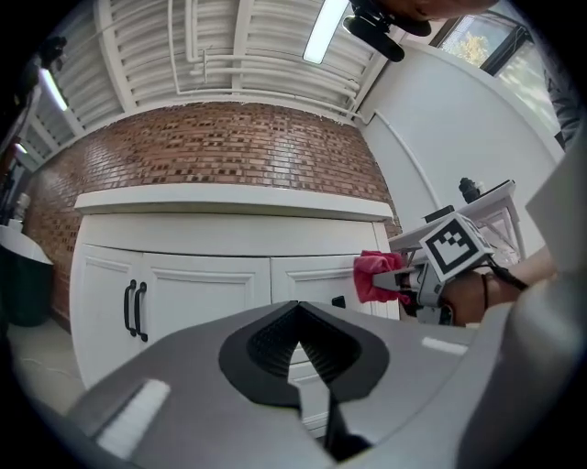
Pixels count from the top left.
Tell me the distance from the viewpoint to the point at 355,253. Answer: 33.2cm or so.
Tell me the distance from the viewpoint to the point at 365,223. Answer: 37.4cm or so.
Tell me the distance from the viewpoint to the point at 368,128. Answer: 137.1cm or so.
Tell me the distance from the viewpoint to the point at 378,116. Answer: 119.2cm or so.
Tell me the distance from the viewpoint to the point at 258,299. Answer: 24.8cm or so.
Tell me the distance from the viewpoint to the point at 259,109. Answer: 118.1cm or so.
